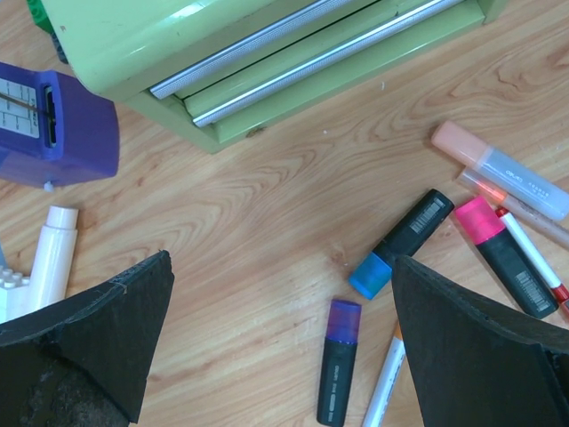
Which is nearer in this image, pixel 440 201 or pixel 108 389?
pixel 108 389

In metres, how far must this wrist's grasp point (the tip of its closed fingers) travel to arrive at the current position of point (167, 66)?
0.128

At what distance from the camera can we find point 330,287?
338 mm

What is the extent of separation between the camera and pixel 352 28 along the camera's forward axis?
267mm

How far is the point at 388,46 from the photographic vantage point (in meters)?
0.318

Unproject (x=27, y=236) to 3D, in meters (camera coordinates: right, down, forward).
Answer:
(-0.273, 0.024, 0.404)

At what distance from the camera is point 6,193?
16.23 inches

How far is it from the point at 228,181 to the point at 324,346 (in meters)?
0.172

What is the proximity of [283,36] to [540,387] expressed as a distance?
22.6cm

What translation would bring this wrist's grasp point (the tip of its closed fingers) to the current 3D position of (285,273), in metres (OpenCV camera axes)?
(0.002, 0.035, 0.197)

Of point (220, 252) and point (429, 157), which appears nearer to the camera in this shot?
point (429, 157)

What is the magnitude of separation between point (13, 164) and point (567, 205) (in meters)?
0.454

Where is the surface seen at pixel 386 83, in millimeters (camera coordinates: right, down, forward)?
(90, -115, 340)

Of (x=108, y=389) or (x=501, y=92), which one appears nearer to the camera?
(x=108, y=389)

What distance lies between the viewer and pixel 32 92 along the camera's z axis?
0.322 m

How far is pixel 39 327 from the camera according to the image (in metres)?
0.077

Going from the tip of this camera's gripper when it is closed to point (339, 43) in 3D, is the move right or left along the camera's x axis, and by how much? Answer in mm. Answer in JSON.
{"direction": "right", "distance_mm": 40}

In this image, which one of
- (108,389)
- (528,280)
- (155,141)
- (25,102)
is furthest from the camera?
(155,141)

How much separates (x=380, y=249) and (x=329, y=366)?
0.107 m

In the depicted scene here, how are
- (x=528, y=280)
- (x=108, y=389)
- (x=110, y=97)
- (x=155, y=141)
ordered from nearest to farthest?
1. (x=108, y=389)
2. (x=110, y=97)
3. (x=528, y=280)
4. (x=155, y=141)

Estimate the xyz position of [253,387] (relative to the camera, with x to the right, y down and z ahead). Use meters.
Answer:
(-0.028, 0.158, 0.345)

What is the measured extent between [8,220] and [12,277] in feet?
0.220

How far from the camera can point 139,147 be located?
1.261 ft

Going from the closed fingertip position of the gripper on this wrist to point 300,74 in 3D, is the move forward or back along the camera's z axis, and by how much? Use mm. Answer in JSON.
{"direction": "forward", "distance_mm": 133}

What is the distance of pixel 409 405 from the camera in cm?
31.8

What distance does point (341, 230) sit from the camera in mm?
339

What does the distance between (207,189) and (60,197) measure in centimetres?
16.3
